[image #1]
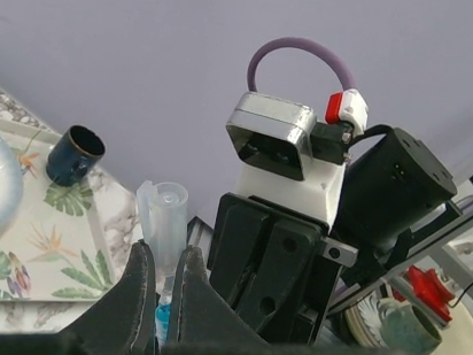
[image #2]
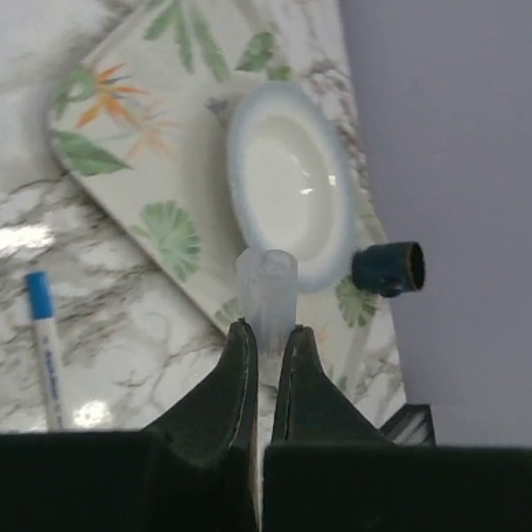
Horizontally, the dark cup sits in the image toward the right.
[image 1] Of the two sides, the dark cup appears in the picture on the left.
